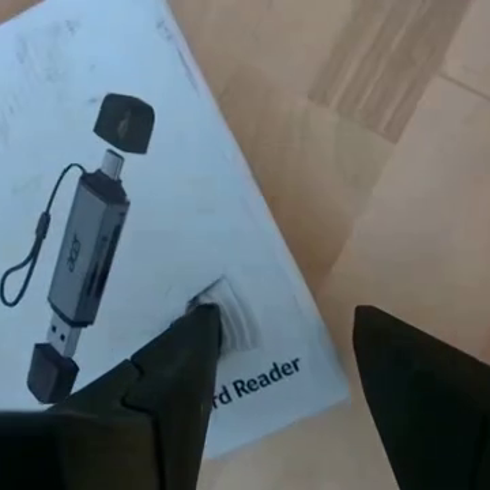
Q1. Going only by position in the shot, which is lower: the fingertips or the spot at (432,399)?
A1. the spot at (432,399)

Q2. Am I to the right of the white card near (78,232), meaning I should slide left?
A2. yes

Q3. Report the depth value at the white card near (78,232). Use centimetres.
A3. 11.2 centimeters

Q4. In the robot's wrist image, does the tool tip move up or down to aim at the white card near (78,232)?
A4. up

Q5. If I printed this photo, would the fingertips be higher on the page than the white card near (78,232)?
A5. no

